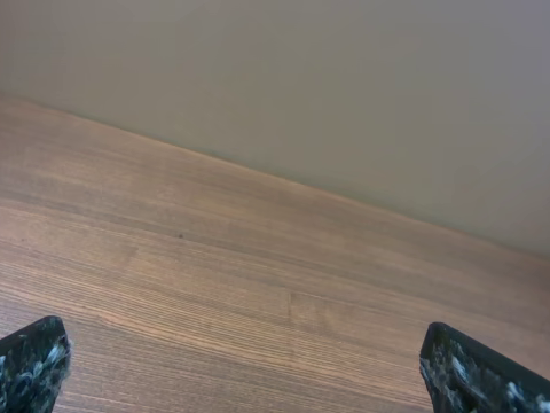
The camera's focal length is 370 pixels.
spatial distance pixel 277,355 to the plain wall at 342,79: 42.4 cm
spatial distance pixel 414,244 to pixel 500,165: 21.6 cm
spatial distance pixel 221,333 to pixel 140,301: 7.5 cm
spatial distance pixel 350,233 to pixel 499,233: 34.7 cm
